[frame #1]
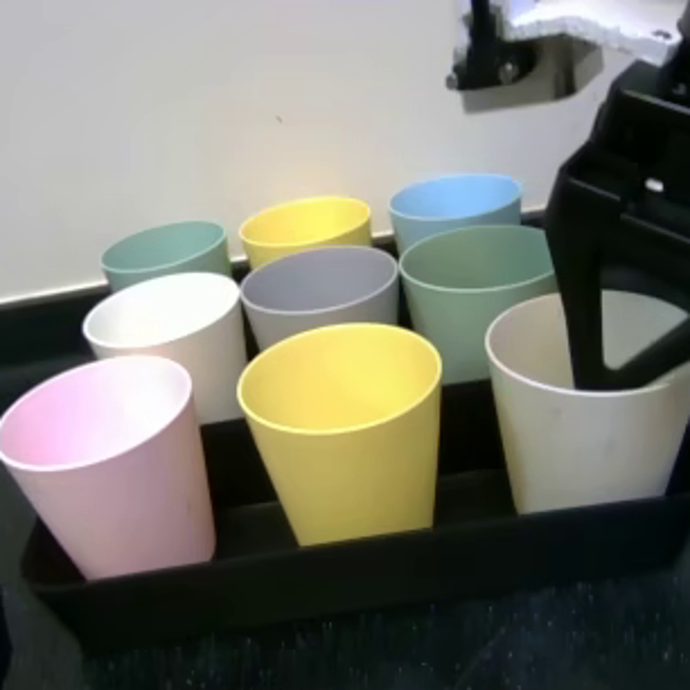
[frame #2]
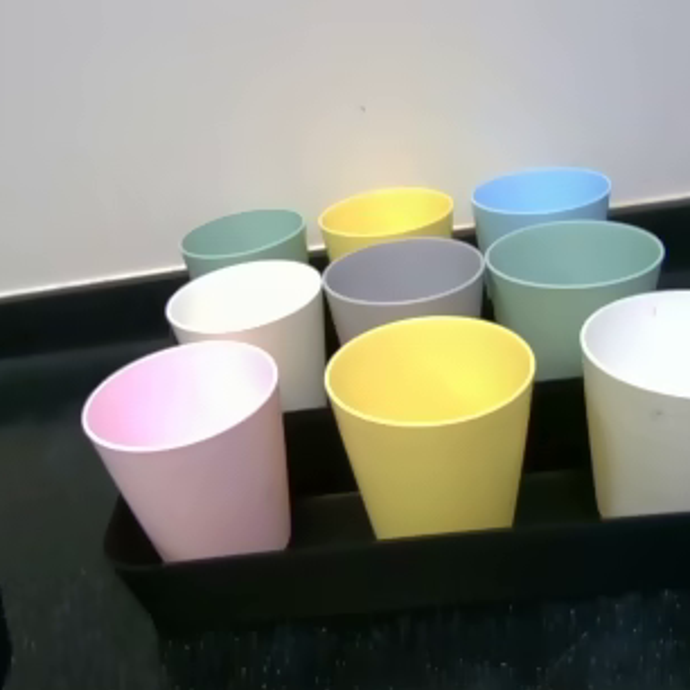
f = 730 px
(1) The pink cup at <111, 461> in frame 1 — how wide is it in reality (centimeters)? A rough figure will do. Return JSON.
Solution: {"result_cm": 7}
